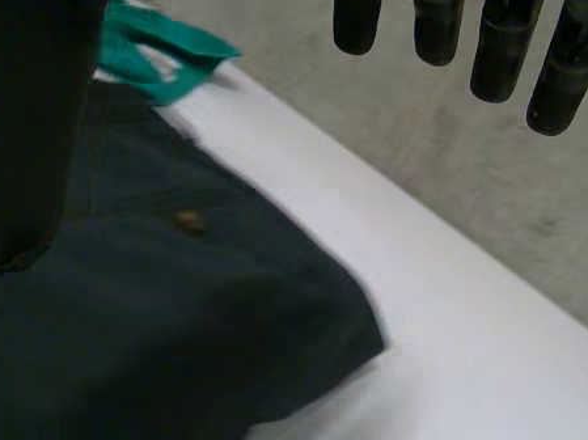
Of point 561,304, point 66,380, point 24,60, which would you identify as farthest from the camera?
point 561,304

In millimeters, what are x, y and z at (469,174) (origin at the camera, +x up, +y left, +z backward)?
(59, -230, -665)

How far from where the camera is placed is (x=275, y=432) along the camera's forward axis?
254 millimetres

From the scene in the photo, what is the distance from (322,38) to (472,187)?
0.307 meters

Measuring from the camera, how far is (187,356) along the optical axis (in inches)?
7.72

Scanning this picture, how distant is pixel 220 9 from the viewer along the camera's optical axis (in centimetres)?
85.9

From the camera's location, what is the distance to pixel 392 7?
27.42 inches

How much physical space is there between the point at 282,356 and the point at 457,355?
8.46 inches

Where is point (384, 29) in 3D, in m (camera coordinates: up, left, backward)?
(0.258, -0.124, -0.706)

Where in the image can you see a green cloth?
(156, 50)

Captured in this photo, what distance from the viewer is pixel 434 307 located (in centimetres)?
44.7

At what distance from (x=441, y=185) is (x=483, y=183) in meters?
0.056

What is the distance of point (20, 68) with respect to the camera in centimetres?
6.8

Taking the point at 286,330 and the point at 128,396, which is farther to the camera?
the point at 286,330

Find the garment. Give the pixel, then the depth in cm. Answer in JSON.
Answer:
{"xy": [117, 368], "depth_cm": 19.6}

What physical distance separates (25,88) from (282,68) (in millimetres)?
767

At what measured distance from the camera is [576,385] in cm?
44.8

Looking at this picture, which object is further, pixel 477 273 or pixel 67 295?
pixel 477 273

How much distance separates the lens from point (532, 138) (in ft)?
2.021
